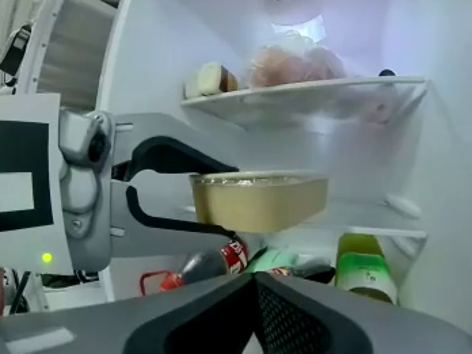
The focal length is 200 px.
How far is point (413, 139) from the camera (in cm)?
28.0
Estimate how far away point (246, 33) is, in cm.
43.6
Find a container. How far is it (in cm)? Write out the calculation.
Pixel: (259, 197)
Edges: (260, 172), (260, 232)
Apparent size = 232 - 172 = 60 px
Physical size ≈ 4.6 cm
Distance from the camera = focal length * physical size / apparent size = 200 * 4.6 / 60 = 15.3 cm
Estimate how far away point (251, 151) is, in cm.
61.0
